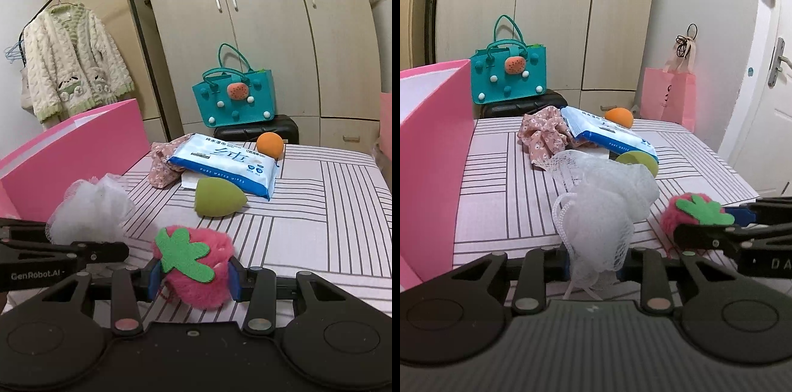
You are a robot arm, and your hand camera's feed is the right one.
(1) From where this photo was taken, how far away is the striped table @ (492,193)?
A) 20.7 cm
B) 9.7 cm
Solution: A
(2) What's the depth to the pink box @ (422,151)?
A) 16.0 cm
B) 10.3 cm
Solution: B
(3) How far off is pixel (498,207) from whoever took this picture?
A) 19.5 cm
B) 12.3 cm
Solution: A
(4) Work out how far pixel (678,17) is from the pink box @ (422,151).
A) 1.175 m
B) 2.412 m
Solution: A
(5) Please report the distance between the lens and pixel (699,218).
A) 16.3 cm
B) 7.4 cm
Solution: A
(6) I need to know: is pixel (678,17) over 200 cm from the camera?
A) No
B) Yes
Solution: A
